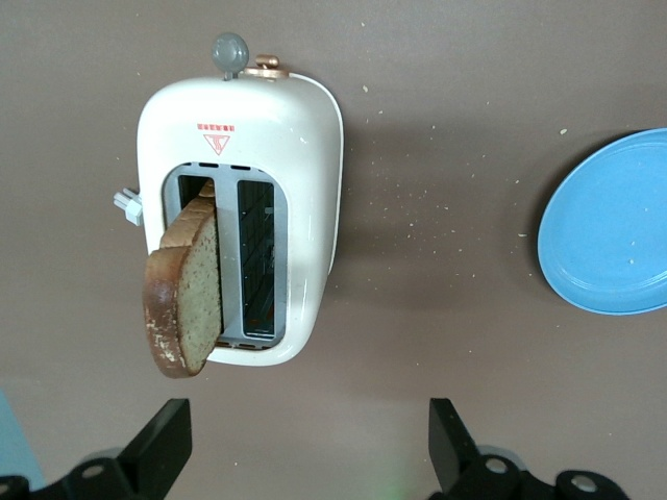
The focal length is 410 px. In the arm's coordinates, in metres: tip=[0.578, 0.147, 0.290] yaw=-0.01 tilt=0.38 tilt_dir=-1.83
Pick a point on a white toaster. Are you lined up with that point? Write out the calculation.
White toaster: pixel (293, 136)
Going straight down, the gripper lands at: (353, 190)
Error right in the image: about -0.029 m
Error up in the image: about 0.083 m
Image right, in the arm's axes = (cos(yaw), sin(yaw)) = (cos(-0.01), sin(-0.01)) = (1.000, -0.010)
Image up, in the arm's axes = (-sin(yaw), cos(yaw)) = (0.010, 1.000)
Move = error right * image right + error up * image up = -0.029 * (1.000, -0.010) + 0.083 * (0.010, 1.000) = (-0.028, 0.083) m
Target = tip + move = (0.578, 0.147) + (-0.028, 0.083) = (0.550, 0.230) m
Length of the move = sqrt((-0.028)^2 + 0.083^2) = 0.088 m
Lined up (within 0.02 m)? 0.088 >= 0.02, so no
